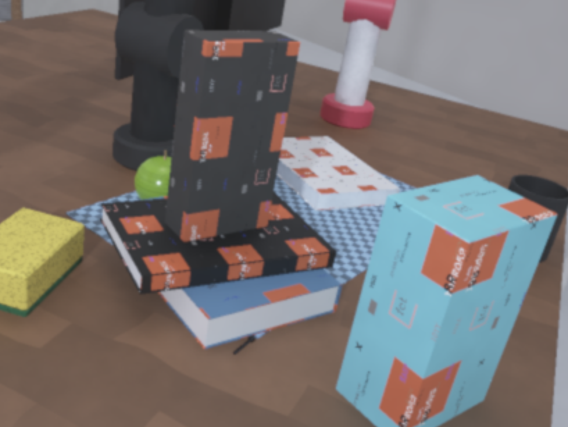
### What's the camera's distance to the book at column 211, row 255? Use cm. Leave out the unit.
55.4

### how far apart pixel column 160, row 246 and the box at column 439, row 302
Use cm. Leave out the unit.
24.5

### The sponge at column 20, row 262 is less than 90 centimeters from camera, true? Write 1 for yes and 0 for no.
1

